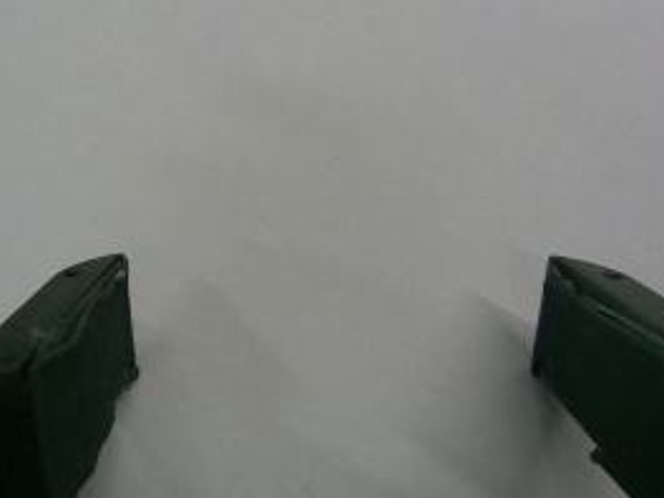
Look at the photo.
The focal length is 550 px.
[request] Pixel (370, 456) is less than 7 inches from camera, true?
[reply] Yes
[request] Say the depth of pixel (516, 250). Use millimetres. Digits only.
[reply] 121
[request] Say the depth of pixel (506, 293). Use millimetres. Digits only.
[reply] 116
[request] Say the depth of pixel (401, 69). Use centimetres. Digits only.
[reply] 14.7
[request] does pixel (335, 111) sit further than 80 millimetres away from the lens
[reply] Yes
